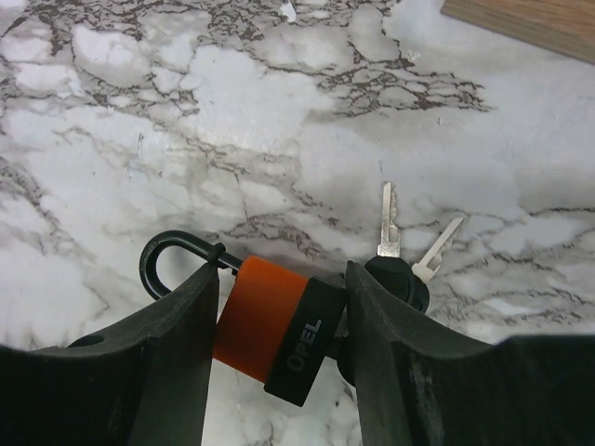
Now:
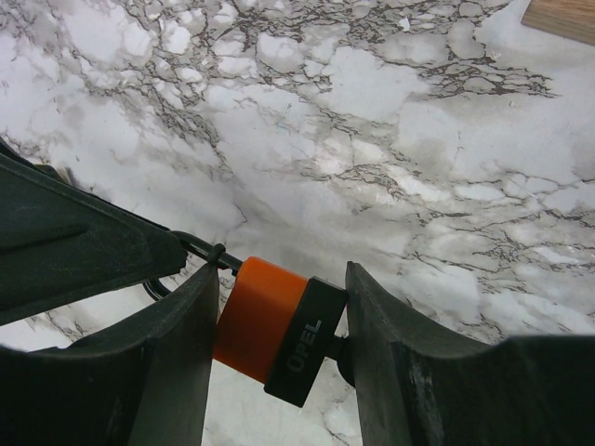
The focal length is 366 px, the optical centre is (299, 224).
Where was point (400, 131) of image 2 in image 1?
[303, 165]
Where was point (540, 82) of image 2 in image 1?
[471, 91]
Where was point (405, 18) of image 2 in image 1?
[288, 2]
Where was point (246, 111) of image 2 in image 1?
[77, 149]
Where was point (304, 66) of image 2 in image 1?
[153, 77]
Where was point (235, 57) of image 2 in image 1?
[41, 64]
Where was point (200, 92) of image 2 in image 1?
out of view
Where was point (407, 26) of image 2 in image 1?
[292, 15]
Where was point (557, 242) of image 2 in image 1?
[509, 291]
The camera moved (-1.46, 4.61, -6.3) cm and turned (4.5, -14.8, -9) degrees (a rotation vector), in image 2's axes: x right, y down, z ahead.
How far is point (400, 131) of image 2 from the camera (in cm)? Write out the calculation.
Match in image 1: (303, 165)
Lens distortion: small
Without the rotation = (303, 165) rotated by (-4.5, 14.8, 9) degrees = (407, 201)
Parallax in y = 201 - 131 = 70 px
Pixels from centre = 201 - 224 = -23 px
Depth = (focal length * move down - pixels from centre * move ahead) / parallax = (366 * 4.61 - (-23) * (-6.3)) / 70 = (1687.26 - 144.9) / 70 = 1542.36 / 70 = 22.0 cm
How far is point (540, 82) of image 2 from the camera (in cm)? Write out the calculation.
Match in image 1: (471, 91)
Lens distortion: small
Without the rotation = (471, 91) rotated by (-4.5, 14.8, 9) degrees = (620, 142)
Parallax in x = 620 - 540 = 80 px
Pixels from centre = 620 - 299 = 321 px
Depth = (focal length * move right - pixels from centre * move ahead) / parallax = (366 * (-1.46) - 321 * (-6.3)) / 80 = (-534.36 - (-2022.3)) / 80 = 1487.94 / 80 = 18.6 cm
